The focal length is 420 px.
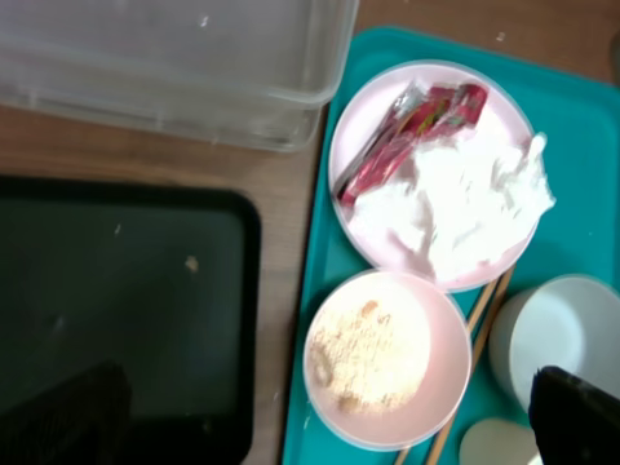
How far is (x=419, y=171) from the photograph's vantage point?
315 mm

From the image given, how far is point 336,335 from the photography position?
1.018ft

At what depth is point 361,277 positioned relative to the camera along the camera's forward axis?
29.4cm

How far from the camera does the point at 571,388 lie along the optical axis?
0.08 m

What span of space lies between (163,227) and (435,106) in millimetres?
219

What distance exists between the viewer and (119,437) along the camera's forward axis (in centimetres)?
9.4

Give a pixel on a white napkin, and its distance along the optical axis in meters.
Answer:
[474, 206], 0.339 meters

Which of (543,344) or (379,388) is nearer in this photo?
(379,388)

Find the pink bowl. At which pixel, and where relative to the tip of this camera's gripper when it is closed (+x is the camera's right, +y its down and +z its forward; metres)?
(385, 355), offset (0.055, 0.062, 0.228)

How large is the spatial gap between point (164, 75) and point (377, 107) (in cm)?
17.0

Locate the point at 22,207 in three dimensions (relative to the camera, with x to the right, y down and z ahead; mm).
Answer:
(-195, -17, 294)

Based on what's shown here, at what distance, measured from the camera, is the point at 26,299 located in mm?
290

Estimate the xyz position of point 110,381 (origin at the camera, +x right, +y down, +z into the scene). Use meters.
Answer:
(-0.042, 0.031, 0.090)

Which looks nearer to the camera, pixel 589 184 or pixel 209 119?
pixel 209 119

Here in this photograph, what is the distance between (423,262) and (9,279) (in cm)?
29.4

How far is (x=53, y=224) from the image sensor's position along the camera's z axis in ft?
0.97

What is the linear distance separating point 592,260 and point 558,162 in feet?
0.31

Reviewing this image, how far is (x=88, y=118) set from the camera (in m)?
0.31

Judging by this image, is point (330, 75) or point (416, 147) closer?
point (330, 75)
